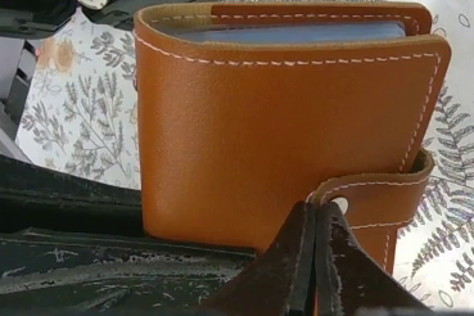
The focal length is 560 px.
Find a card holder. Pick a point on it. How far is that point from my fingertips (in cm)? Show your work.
Where the fingertips would meet: at (315, 214), depth ~ 14.9 cm
Card holder: at (284, 120), depth ~ 13.3 cm
Ahead = object depth - fingertip depth = 13.3 - 14.9 = -1.6 cm
Right of the fingertips ~ -0.7 cm
Down from the fingertips ~ -2.5 cm
Total distance = sqrt(ahead**2 + right**2 + down**2) = sqrt((-1.6)**2 + (-0.7)**2 + (-2.5)**2) = 3.0 cm
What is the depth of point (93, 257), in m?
0.137
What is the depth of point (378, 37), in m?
0.134
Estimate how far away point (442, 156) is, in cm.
27.3
